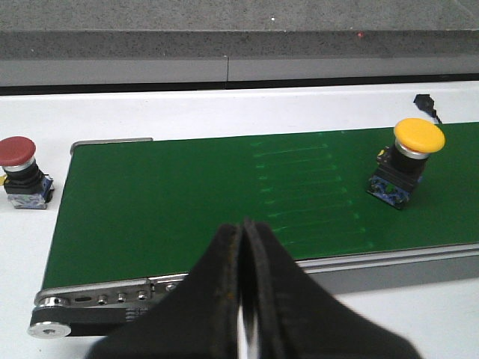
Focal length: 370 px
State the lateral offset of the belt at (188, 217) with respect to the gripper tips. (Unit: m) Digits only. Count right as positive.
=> -0.042
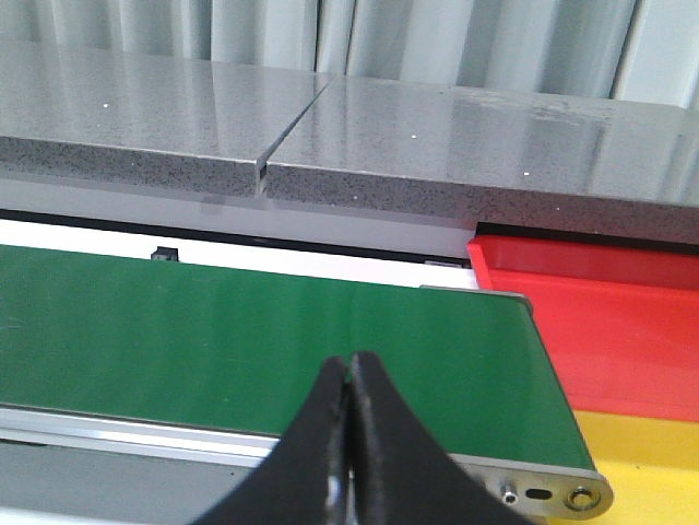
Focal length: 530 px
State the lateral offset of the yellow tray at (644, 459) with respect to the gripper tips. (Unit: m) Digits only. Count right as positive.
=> 0.178
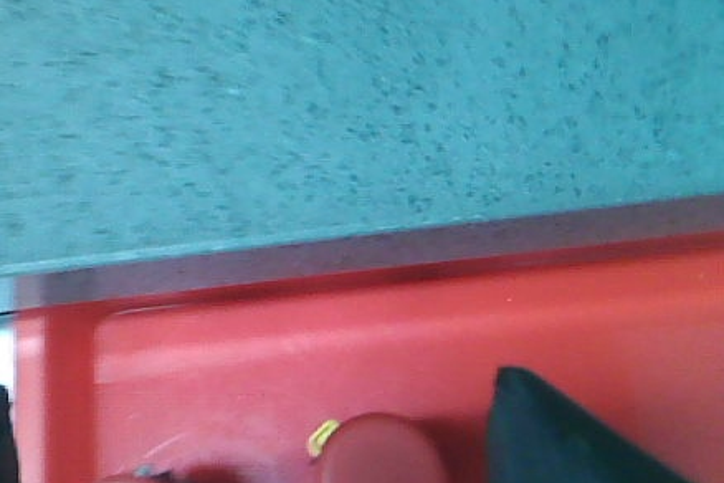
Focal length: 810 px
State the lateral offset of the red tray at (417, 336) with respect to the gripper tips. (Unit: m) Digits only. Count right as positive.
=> 0.064
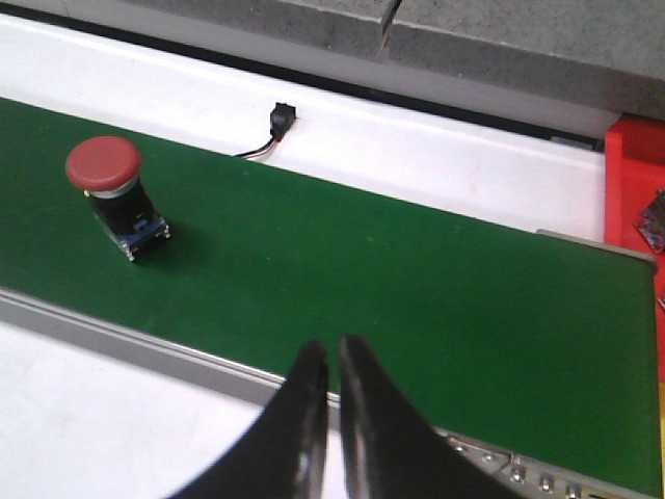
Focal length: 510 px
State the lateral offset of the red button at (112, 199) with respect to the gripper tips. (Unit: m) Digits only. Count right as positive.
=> -0.117
